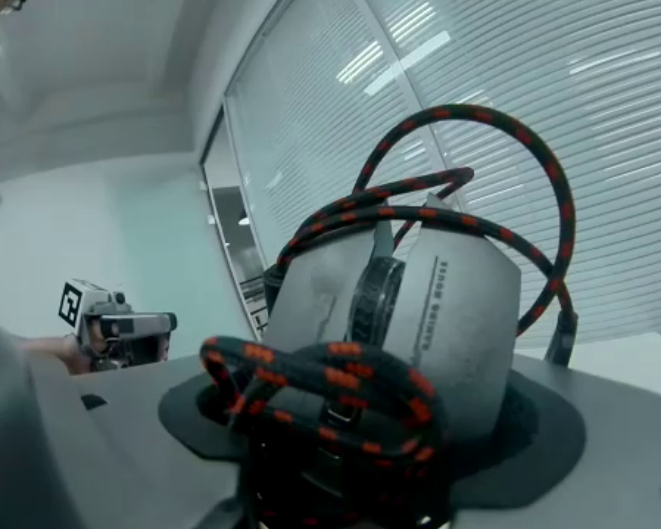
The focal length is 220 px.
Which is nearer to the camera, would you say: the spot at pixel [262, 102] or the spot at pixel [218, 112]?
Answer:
the spot at pixel [262, 102]
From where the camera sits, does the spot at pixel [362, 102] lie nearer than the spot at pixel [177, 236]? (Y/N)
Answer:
Y
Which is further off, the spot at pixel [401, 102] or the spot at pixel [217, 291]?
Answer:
the spot at pixel [217, 291]
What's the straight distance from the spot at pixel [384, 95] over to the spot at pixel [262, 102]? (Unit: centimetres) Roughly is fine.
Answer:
about 87 centimetres
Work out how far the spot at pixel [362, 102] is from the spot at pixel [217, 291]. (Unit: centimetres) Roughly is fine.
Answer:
about 229 centimetres
